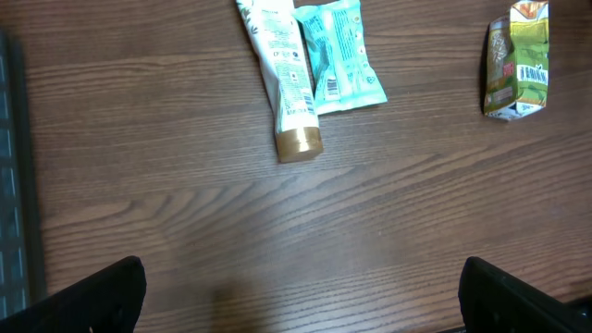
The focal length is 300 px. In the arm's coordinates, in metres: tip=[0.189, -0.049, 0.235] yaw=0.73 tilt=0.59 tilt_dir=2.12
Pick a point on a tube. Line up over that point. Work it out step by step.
Tube: pixel (280, 54)
Where the gripper would land: (269, 222)
Error right in the image ≈ 0.007 m
Error up in the image ≈ 0.179 m
Image right, in the arm's axes = (cos(yaw), sin(yaw)) = (cos(0.73), sin(0.73)) = (0.745, 0.667)
Image up, in the arm's axes = (-sin(yaw), cos(yaw)) = (-0.667, 0.745)
Move = error right * image right + error up * image up = 0.007 * (0.745, 0.667) + 0.179 * (-0.667, 0.745) = (-0.114, 0.138) m
New position = tip + move = (0.189, -0.049) + (-0.114, 0.138) = (0.075, 0.089) m
Length of the move = sqrt((-0.114)^2 + 0.138^2) = 0.179 m
Lined up to begin with (within 0.02 m)? 0.179 >= 0.02, so no
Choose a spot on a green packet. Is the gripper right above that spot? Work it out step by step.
Green packet: pixel (516, 89)
Where the gripper would land: (269, 222)
Error right in the image ≈ 0.270 m
Error up in the image ≈ 0.150 m
Image right, in the arm's axes = (cos(yaw), sin(yaw)) = (cos(0.73), sin(0.73)) = (0.745, 0.667)
Image up, in the arm's axes = (-sin(yaw), cos(yaw)) = (-0.667, 0.745)
Move = error right * image right + error up * image up = 0.270 * (0.745, 0.667) + 0.150 * (-0.667, 0.745) = (0.101, 0.292) m
New position = tip + move = (0.189, -0.049) + (0.101, 0.292) = (0.290, 0.243) m
Length of the move = sqrt(0.101^2 + 0.292^2) = 0.309 m
Lined up (within 0.02 m)? 0.309 >= 0.02, so no
